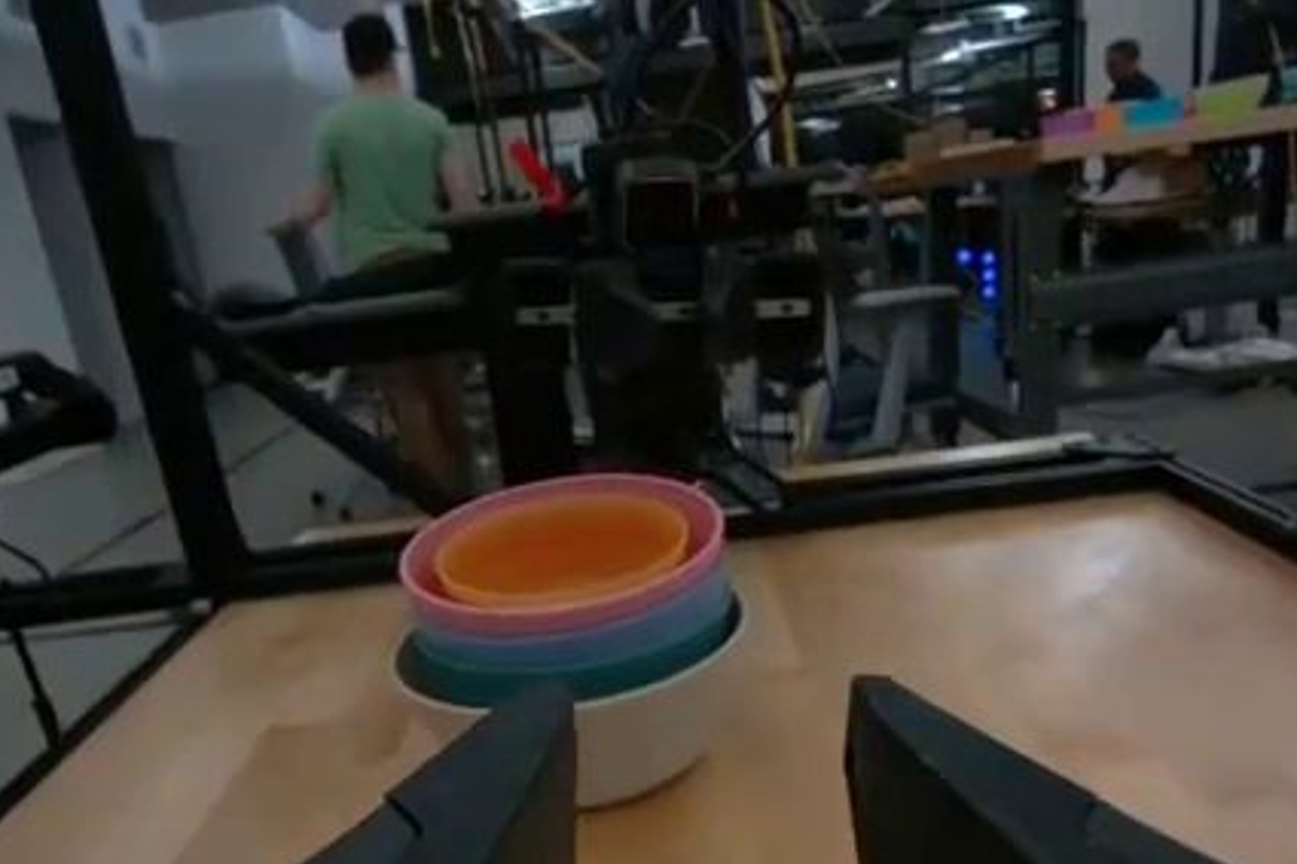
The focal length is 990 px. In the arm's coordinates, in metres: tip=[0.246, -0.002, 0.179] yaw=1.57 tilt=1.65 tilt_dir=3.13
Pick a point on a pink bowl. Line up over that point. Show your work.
Pink bowl: at (447, 618)
Going straight down, the gripper lands: below the picture
Gap right in the picture ≈ -0.089 m
Gap up in the picture ≈ 0.287 m
Picture right, in the arm's axes = (cos(yaw), sin(yaw)) = (cos(1.57), sin(1.57)) = (0.001, 1.000)
Picture up, in the arm's axes = (-sin(yaw), cos(yaw)) = (-1.000, 0.001)
Move = gap right × picture right + gap up × picture up = -0.089 × (0.001, 1.000) + 0.287 × (-1.000, 0.001) = (-0.287, -0.089) m
New position = tip + move = (0.246, -0.002) + (-0.287, -0.089) = (-0.041, -0.091) m
Length of the move = √((-0.287)² + (-0.089)²) = 0.300 m
Already lined up (within 0.02 m)? 0.300 ≥ 0.02, so no
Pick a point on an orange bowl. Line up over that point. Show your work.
Orange bowl: at (559, 551)
Going straight down, the gripper lands: below the picture
Gap right in the picture ≈ -0.047 m
Gap up in the picture ≈ 0.383 m
Picture right, in the arm's axes = (cos(yaw), sin(yaw)) = (cos(1.57), sin(1.57)) = (0.001, 1.000)
Picture up, in the arm's axes = (-sin(yaw), cos(yaw)) = (-1.000, 0.001)
Move = gap right × picture right + gap up × picture up = -0.047 × (0.001, 1.000) + 0.383 × (-1.000, 0.001) = (-0.383, -0.047) m
New position = tip + move = (0.246, -0.002) + (-0.383, -0.047) = (-0.137, -0.049) m
Length of the move = √((-0.383)² + (-0.047)²) = 0.386 m
Already lined up (within 0.02 m)? 0.386 ≥ 0.02, so no
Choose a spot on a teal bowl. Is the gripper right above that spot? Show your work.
Teal bowl: at (465, 685)
Going straight down, the gripper lands: below the picture
Gap right in the picture ≈ -0.085 m
Gap up in the picture ≈ 0.279 m
Picture right, in the arm's axes = (cos(yaw), sin(yaw)) = (cos(1.57), sin(1.57)) = (0.001, 1.000)
Picture up, in the arm's axes = (-sin(yaw), cos(yaw)) = (-1.000, 0.001)
Move = gap right × picture right + gap up × picture up = -0.085 × (0.001, 1.000) + 0.279 × (-1.000, 0.001) = (-0.279, -0.085) m
New position = tip + move = (0.246, -0.002) + (-0.279, -0.085) = (-0.033, -0.087) m
Length of the move = √((-0.279)² + (-0.085)²) = 0.292 m
Lined up (within 0.02 m)? 0.292 ≥ 0.02, so no
